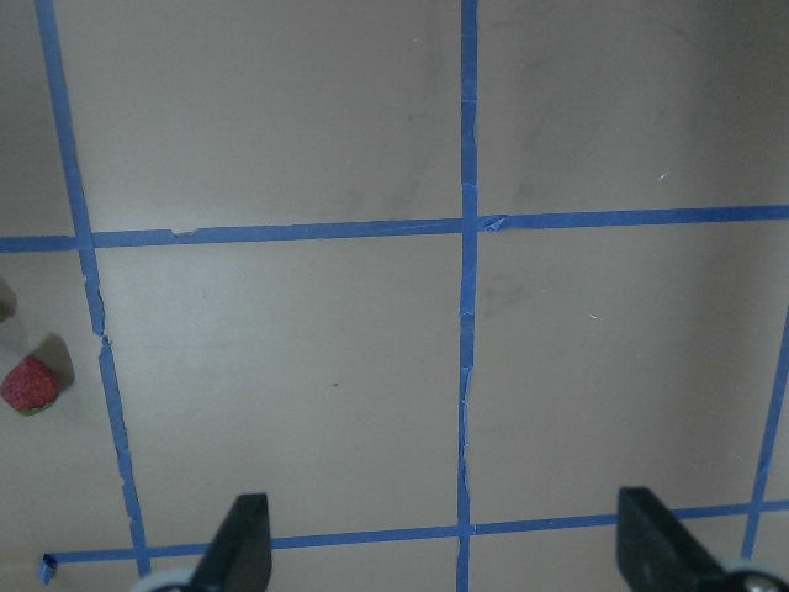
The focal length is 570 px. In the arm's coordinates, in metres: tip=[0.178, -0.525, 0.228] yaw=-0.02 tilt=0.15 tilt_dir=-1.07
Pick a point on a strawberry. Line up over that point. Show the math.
Strawberry: pixel (28, 389)
Spot straight below the gripper: (391, 307)
Offset right in the image ≈ -0.227 m
Offset up in the image ≈ -0.035 m
Image right, in the arm's axes = (cos(yaw), sin(yaw)) = (cos(-0.02), sin(-0.02)) = (1.000, -0.020)
Image up, in the arm's axes = (-sin(yaw), cos(yaw)) = (0.020, 1.000)
Move = offset right · image right + offset up · image up = -0.227 · (1.000, -0.020) + (-0.035) · (0.020, 1.000) = (-0.228, -0.030) m
New position = tip + move = (0.178, -0.525) + (-0.228, -0.030) = (-0.050, -0.555) m
Length of the move = √((-0.228)² + (-0.030)²) = 0.230 m
Already lined up (within 0.02 m)? 0.230 ≥ 0.02, so no
